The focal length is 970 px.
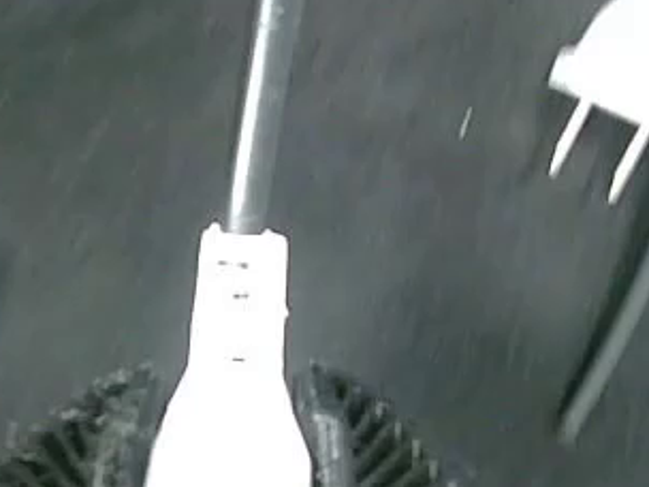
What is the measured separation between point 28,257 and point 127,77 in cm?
4.2

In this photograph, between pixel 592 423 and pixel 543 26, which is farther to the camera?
pixel 592 423

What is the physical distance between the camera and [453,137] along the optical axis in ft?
0.624

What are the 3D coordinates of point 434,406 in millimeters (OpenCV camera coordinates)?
(24, 35, 211)

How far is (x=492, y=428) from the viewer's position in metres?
0.214

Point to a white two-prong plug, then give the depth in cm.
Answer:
[231, 481], 11.3 cm

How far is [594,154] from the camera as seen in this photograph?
0.636 feet

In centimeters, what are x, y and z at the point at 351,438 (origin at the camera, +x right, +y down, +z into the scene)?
(0.3, 2.3, 11.4)

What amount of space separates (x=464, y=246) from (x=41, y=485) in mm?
116

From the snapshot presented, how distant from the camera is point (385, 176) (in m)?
0.192

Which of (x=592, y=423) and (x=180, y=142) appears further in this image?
(x=592, y=423)

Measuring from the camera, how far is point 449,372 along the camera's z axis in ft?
0.683

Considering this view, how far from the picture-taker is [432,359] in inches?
8.14

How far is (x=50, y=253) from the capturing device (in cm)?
19.1

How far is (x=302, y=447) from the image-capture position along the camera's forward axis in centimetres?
11.5

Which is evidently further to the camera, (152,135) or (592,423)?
(592,423)

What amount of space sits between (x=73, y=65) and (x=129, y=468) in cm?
9.4

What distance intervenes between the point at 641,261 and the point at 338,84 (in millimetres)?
73
